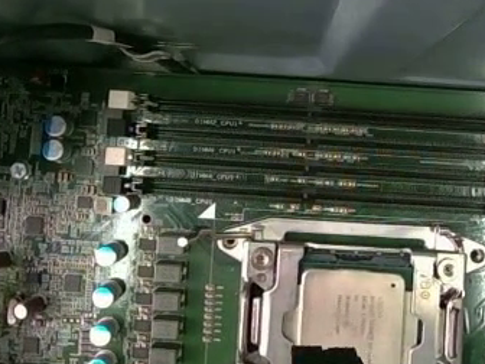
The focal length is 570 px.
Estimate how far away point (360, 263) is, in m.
0.21
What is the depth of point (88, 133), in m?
0.22
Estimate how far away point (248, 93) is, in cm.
21.9
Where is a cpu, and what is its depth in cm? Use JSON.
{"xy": [351, 308], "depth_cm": 20.7}
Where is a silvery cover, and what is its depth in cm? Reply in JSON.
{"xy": [448, 305], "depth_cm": 20.9}
